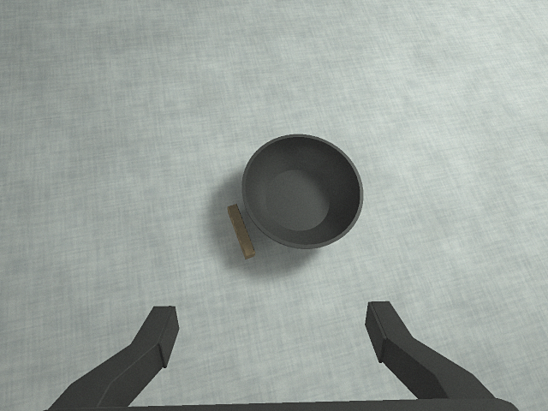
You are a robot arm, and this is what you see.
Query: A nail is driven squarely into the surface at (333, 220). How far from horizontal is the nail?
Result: 48°
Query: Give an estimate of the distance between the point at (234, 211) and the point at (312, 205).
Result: 0.09 m
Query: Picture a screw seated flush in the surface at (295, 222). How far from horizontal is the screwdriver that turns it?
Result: 90°
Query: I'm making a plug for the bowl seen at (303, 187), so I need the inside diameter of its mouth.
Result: 0.11 m
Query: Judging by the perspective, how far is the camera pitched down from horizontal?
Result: 70°
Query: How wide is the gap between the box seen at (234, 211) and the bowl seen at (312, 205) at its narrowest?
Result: 0.01 m
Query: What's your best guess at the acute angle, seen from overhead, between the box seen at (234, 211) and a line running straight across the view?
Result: 68°
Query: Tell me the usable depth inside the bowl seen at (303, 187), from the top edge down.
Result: 0.03 m
